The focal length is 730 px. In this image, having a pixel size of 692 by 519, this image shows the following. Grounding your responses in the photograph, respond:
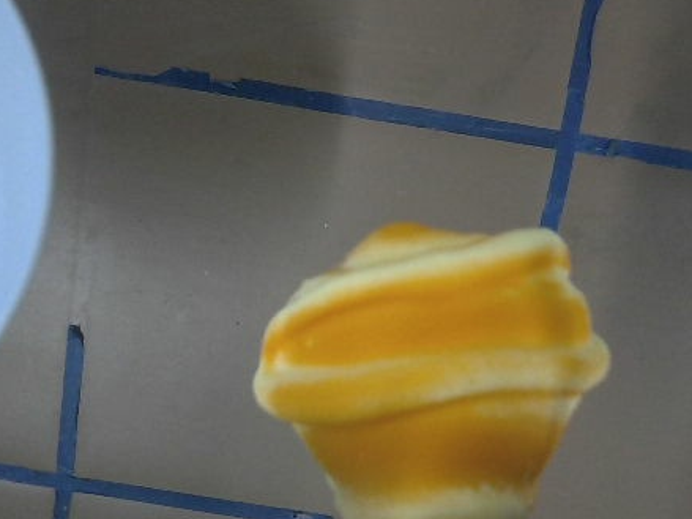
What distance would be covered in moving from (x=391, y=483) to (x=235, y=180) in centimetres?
29.2

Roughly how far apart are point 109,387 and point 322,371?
1.092 ft

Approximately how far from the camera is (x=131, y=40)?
0.379 metres

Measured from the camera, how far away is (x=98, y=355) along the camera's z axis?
1.367 feet

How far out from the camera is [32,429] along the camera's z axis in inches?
16.88

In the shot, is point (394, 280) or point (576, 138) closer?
point (394, 280)

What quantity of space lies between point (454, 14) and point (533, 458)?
0.295m

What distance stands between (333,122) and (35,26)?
0.161 meters

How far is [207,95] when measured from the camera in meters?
0.383

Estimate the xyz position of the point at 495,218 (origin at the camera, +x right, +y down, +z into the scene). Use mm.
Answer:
(81, -22, 389)

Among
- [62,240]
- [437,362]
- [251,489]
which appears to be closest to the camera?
[437,362]

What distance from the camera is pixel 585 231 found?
38.8 cm

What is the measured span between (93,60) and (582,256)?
27.9 centimetres

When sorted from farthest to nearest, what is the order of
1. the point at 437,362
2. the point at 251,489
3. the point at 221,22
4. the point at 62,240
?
the point at 251,489, the point at 62,240, the point at 221,22, the point at 437,362

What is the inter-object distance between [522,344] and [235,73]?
0.976 ft

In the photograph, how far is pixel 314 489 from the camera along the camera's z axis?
1.407 ft

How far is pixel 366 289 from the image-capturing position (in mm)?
118

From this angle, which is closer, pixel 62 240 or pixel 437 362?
pixel 437 362

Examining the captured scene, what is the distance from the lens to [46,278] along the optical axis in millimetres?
408

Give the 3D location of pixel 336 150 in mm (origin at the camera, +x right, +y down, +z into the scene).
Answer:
(-5, -58, 386)

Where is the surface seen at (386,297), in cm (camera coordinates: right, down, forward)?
(0.7, 0.6, 11.7)

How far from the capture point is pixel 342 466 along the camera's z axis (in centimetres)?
12.0

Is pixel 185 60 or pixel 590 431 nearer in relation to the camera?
pixel 185 60
